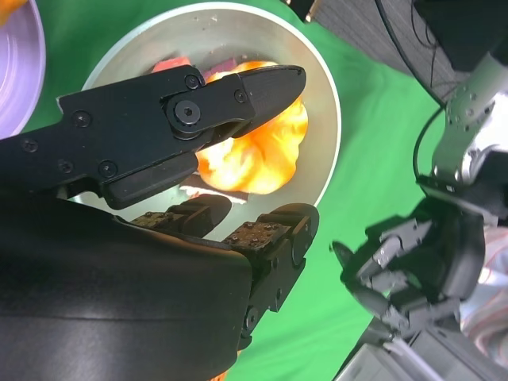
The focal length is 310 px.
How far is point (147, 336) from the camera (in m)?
0.055
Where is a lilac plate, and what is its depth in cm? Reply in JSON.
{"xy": [20, 63], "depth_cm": 20.8}
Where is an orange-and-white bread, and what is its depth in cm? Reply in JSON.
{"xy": [255, 154], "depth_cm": 24.1}
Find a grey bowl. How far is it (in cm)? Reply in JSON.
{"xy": [321, 86], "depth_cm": 22.9}
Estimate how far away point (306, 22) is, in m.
0.303
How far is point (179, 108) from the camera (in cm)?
7.7
